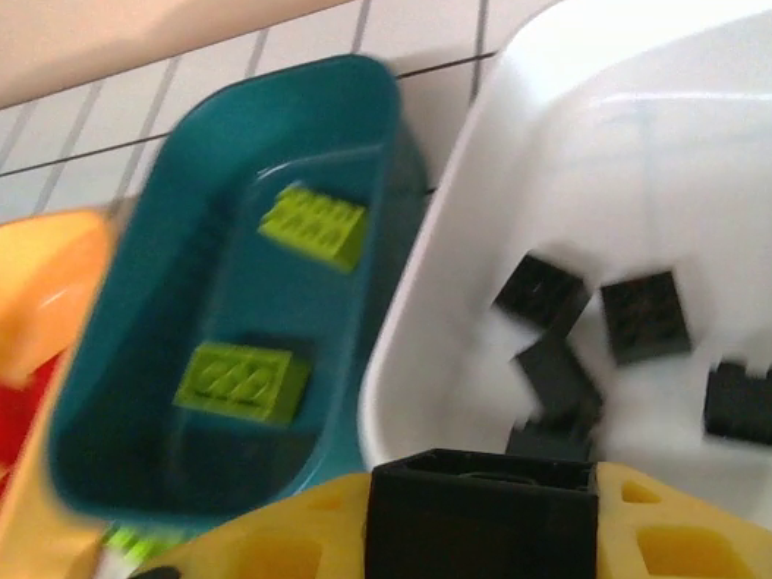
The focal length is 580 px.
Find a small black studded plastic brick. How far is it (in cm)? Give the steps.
Pixel: (643, 314)
Endpoints: (637, 278), (652, 356)
Size in the image = sqrt((652 - 637)^2 + (356 - 278)^2) = 79 px
Physical size ≈ 3.3 cm
Depth = focal length * physical size / size in the image = 580 * 3.3 / 79 = 24.2 cm
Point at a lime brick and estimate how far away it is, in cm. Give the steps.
Pixel: (229, 380)
Endpoints: (237, 415), (250, 348)
Size in the image = sqrt((250 - 237)^2 + (415 - 348)^2) = 68 px
Physical size ≈ 3.5 cm
Depth = focal length * physical size / size in the image = 580 * 3.5 / 68 = 29.9 cm
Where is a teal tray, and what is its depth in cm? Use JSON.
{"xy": [141, 461], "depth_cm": 29.9}
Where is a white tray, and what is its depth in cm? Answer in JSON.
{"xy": [715, 128], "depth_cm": 28.1}
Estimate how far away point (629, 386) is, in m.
0.244
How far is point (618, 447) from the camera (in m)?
0.234
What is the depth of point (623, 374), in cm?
24.7
